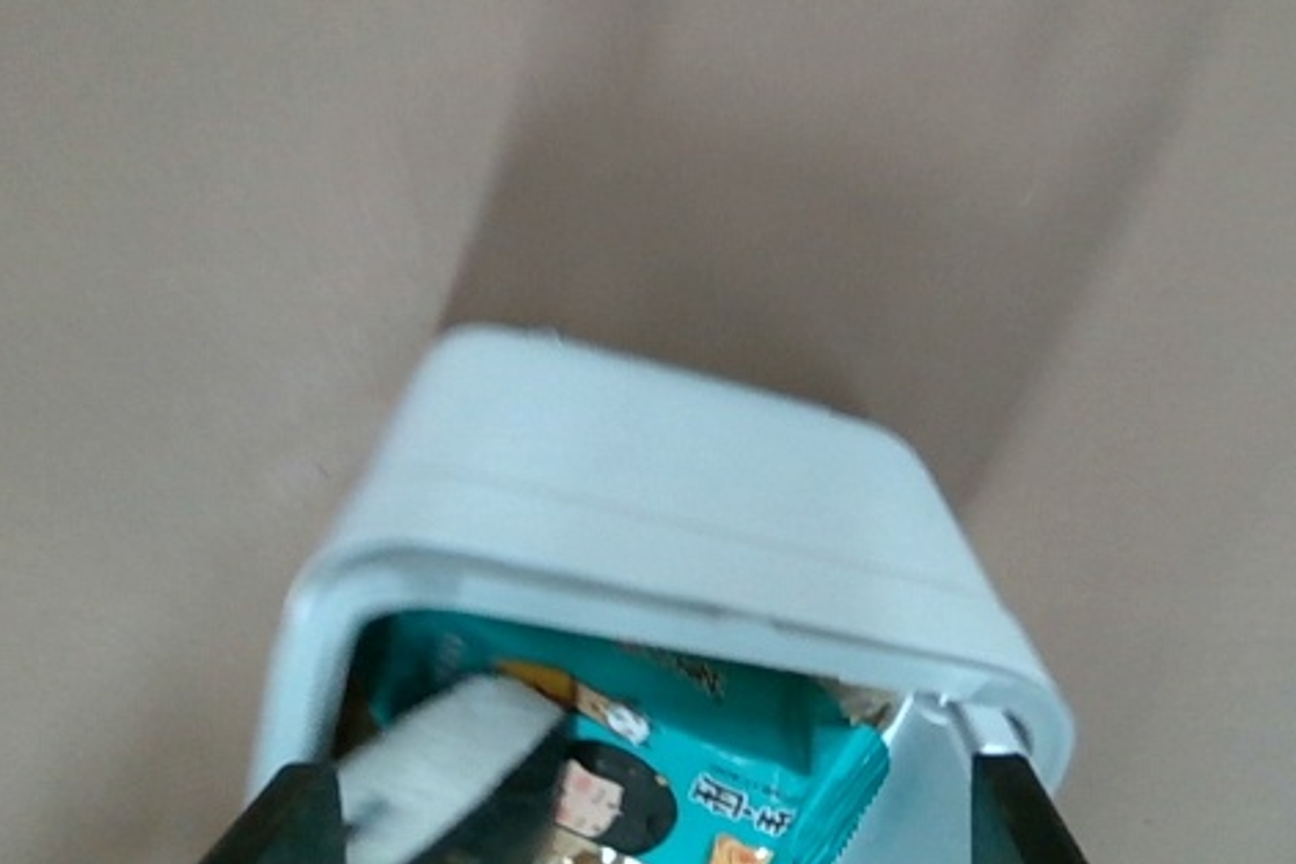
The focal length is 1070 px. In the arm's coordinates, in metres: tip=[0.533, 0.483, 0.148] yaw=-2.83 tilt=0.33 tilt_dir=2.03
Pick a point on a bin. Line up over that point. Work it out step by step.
Bin: pixel (565, 485)
Where the gripper would land: (656, 646)
Gap right in the picture ≈ -0.018 m
Gap up in the picture ≈ 0.014 m
Picture right, in the arm's axes = (cos(yaw), sin(yaw)) = (cos(-2.83), sin(-2.83)) = (-0.952, -0.307)
Picture up, in the arm's axes = (-sin(yaw), cos(yaw)) = (0.307, -0.952)
Move = gap right * picture right + gap up * picture up = -0.018 * (-0.952, -0.307) + 0.014 * (0.307, -0.952) = (0.021, -0.008) m
New position = tip + move = (0.533, 0.483) + (0.021, -0.008) = (0.554, 0.475) m
Length of the move = sqrt(0.021^2 + (-0.008)^2) = 0.022 m
Lined up before moving (within 0.02 m)? 0.022 >= 0.02, so no
